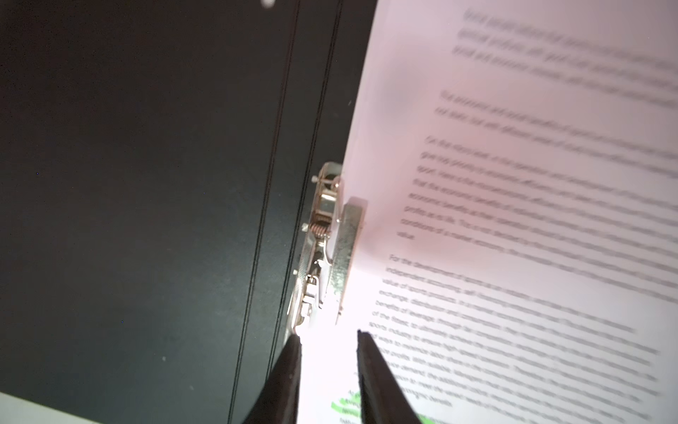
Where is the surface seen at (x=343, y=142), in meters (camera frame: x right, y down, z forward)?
(0.009, -0.032, 0.119)

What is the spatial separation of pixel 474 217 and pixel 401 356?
0.083 meters

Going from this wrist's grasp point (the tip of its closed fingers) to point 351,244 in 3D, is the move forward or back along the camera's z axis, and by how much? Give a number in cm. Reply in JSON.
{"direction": "forward", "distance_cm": 3.3}

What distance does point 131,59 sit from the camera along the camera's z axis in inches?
4.77

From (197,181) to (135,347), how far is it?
0.114 metres

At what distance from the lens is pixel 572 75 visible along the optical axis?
105mm

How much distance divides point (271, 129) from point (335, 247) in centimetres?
6.6

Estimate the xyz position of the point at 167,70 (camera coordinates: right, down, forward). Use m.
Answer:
(-0.080, -0.067, 0.121)

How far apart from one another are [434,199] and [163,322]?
0.174m

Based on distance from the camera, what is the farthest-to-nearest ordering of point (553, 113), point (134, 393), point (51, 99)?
point (134, 393) → point (51, 99) → point (553, 113)

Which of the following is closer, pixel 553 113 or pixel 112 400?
pixel 553 113

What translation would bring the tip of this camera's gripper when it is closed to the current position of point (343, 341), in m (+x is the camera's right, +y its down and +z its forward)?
(0.011, 0.021, 0.044)

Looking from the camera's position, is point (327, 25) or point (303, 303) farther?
point (303, 303)

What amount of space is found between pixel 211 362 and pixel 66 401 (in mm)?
121

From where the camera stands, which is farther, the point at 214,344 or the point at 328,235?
the point at 214,344

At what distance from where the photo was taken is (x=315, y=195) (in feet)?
0.409

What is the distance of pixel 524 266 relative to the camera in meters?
0.121

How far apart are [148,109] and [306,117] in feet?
0.276

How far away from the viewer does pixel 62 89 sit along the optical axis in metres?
0.128

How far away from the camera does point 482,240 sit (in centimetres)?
12.1

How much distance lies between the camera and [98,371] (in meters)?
0.161

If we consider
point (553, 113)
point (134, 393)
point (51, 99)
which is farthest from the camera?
point (134, 393)

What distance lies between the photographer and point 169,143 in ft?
0.417

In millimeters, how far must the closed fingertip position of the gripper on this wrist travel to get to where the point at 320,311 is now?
42

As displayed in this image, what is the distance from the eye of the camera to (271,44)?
11.4 cm

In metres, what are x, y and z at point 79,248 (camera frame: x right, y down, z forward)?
(-0.150, 0.021, 0.144)

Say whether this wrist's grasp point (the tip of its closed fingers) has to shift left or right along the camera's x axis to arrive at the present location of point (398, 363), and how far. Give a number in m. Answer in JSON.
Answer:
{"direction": "right", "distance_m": 0.043}
